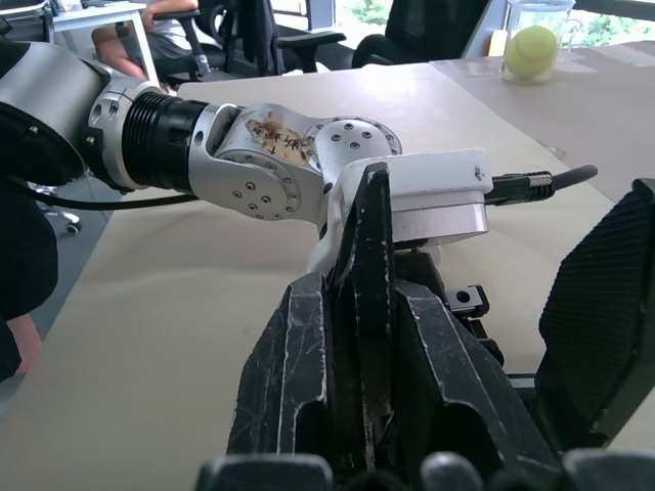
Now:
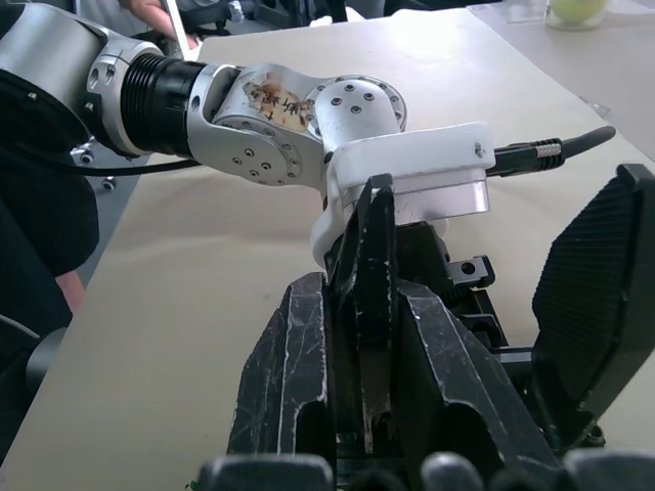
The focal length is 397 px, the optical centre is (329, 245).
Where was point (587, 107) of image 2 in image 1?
[546, 151]
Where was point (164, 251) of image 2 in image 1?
[148, 289]
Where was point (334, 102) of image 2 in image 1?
[333, 138]
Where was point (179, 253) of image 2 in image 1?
[165, 291]
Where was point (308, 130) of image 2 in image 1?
[309, 164]
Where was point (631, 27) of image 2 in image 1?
[574, 83]
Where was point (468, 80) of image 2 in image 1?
[438, 125]
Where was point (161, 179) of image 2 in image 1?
[141, 217]
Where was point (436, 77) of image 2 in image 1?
[408, 122]
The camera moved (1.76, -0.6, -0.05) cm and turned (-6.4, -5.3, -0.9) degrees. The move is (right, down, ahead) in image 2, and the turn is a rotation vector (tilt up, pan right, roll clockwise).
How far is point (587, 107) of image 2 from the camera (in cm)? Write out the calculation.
In image 1: (546, 151)
Lens distortion: too large to triangulate
Depth by eye ≈ 33.9 cm
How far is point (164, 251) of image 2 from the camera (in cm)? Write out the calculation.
In image 1: (148, 289)
Lens distortion: small
With the camera's turn undone = (148, 289) rotated by (6.4, 5.3, 0.9) degrees = (191, 241)
Shift in x = 191 - 164 = 27 px
Pixels from centre = 191 - 329 = -138 px
Depth = (focal length × move right - pixels from centre × move ahead) / shift = (397 × 1.76 - (-138) × (-0.05)) / 27 = (698.72 - 6.9) / 27 = 691.82 / 27 = 25.6 cm
